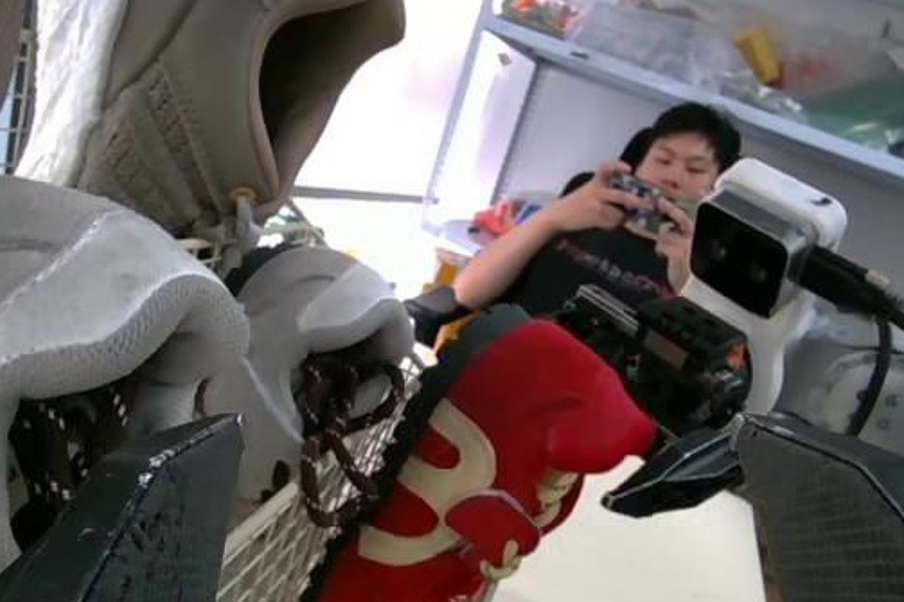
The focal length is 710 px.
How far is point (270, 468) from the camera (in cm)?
21.6
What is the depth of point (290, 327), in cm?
21.8
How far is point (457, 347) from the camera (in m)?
0.24
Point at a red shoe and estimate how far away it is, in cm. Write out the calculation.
Location: (516, 414)
Opposite edges: (391, 444), (509, 572)
Apparent span = sqrt((509 - 391)^2 + (572 - 444)^2) = 174 px
Physical span: about 5.7 cm
Distance from the camera = focal length * physical span / apparent span = 710 * 5.7 / 174 = 23.3 cm
